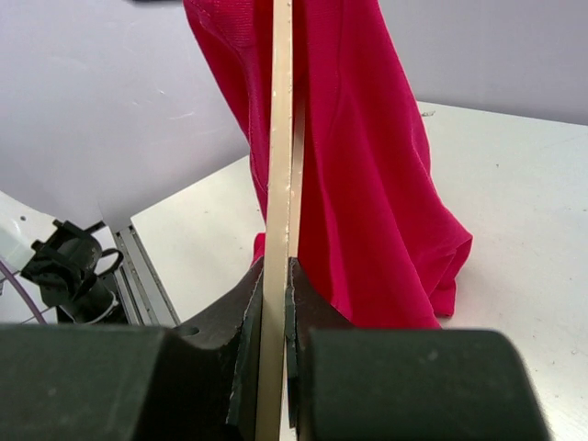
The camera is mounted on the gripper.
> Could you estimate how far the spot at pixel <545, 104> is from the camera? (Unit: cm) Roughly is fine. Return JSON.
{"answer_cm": 64}
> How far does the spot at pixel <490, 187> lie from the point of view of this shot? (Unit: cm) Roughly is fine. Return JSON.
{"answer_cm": 54}
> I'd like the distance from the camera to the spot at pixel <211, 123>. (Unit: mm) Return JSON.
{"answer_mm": 856}
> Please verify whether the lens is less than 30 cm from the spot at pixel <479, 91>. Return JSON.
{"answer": false}
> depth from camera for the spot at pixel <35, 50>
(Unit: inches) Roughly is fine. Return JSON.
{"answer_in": 25}
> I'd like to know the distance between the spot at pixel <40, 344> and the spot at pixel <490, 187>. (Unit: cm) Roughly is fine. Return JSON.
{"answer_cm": 60}
